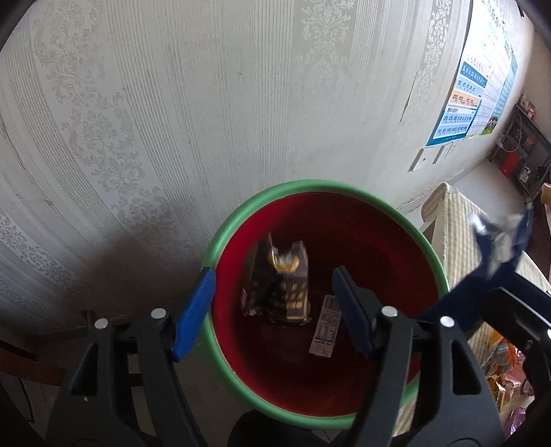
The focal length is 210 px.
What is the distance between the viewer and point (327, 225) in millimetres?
268

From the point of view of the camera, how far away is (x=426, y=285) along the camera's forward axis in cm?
18.4

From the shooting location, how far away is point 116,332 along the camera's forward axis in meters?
0.063

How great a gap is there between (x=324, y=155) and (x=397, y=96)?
0.179m

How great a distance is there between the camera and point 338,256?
300 mm

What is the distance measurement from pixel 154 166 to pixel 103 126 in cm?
8.2

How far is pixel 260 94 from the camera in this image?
0.668 ft

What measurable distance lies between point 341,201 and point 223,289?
0.529ft

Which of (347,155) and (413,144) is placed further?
(413,144)

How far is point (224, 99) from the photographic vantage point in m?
0.192

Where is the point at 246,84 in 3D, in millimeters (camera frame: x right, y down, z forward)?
(-30, -144, 187)

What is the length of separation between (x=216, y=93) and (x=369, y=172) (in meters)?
0.369

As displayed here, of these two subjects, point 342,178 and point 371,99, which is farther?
point 342,178

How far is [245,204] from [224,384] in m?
0.162

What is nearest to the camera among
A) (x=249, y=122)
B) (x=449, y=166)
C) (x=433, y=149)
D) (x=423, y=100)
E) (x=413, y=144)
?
(x=249, y=122)

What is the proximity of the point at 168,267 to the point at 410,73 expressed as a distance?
581 mm

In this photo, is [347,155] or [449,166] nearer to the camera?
[347,155]

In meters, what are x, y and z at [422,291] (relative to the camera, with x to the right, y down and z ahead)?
(0.162, 0.077, 0.188)

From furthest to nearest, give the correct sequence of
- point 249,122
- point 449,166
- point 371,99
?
point 449,166 → point 371,99 → point 249,122

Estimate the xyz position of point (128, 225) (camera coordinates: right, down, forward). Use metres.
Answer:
(-0.214, 0.004, 0.259)

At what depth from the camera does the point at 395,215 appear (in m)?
0.214

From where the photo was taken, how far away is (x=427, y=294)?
0.179 metres

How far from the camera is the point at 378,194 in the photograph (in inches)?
21.69
